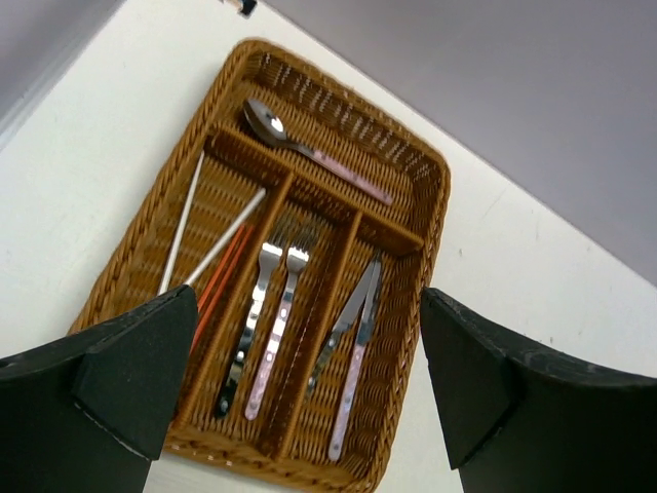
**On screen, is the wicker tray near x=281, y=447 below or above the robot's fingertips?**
In the photo, the wicker tray near x=281, y=447 is below the robot's fingertips.

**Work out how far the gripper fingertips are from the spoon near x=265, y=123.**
Around 0.333 m, I'd say.

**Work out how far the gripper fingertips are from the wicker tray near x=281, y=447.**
Around 0.237 m, I'd say.

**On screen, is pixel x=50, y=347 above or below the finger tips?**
In the photo, pixel x=50, y=347 is below the finger tips.

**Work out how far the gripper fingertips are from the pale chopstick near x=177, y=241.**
Around 0.269 m, I'd say.

